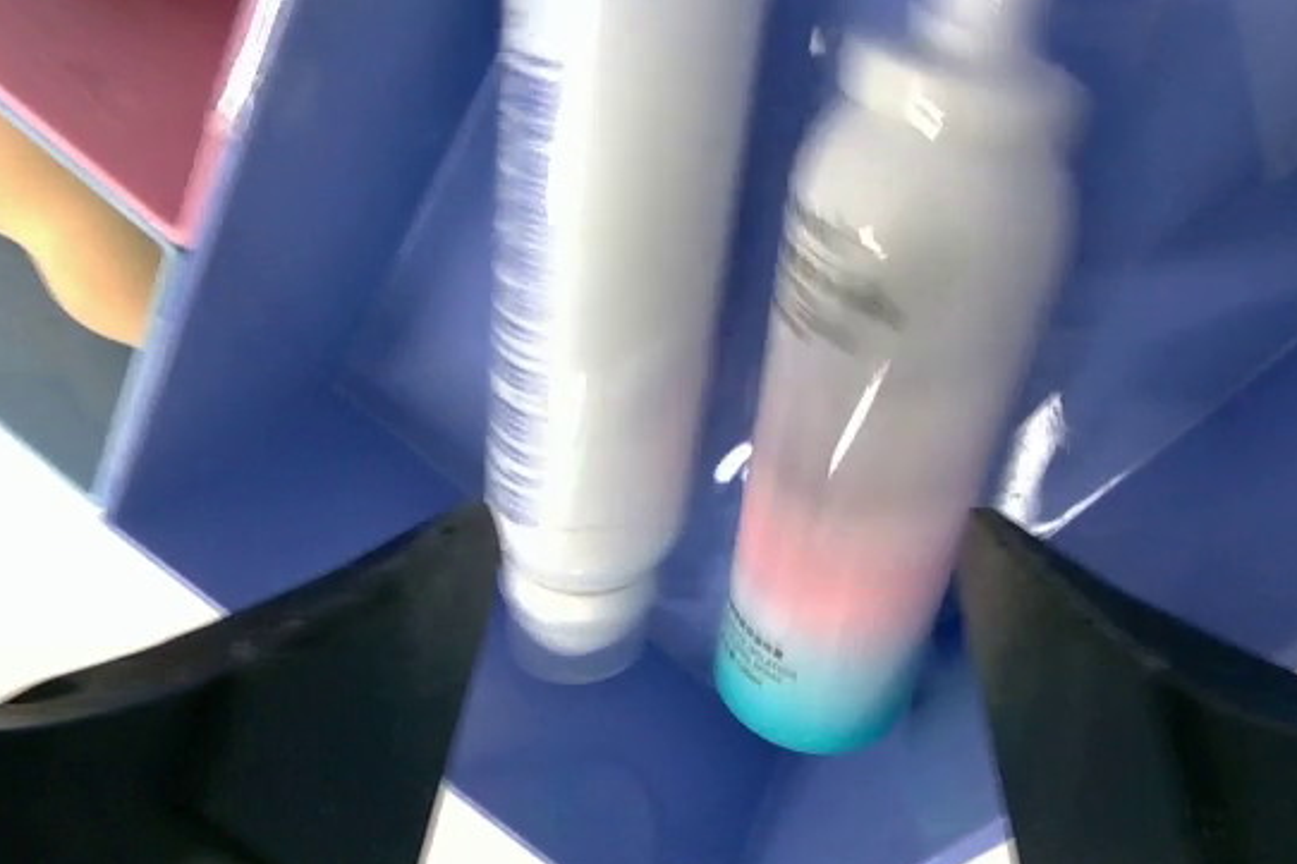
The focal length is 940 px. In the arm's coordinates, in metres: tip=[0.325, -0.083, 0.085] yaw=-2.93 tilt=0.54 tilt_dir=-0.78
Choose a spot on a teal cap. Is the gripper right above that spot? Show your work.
Teal cap: at (817, 704)
Going straight down, the gripper lands at: (777, 453)
Gap right in the picture: about 0.010 m
Gap up in the picture: about -0.052 m
Picture right, in the arm's axes = (cos(yaw), sin(yaw)) = (cos(-2.93), sin(-2.93)) = (-0.978, -0.210)
Picture up, in the arm's axes = (-sin(yaw), cos(yaw)) = (0.210, -0.978)
Move = gap right * picture right + gap up * picture up = 0.010 * (-0.978, -0.210) + (-0.052) * (0.210, -0.978) = (-0.021, 0.049) m
Target = tip + move = (0.325, -0.083) + (-0.021, 0.049) = (0.304, -0.034) m
Distance to move = sqrt((-0.021)^2 + 0.049^2) = 0.053 m
Lined up (within 0.02 m)? 0.053 >= 0.02, so no
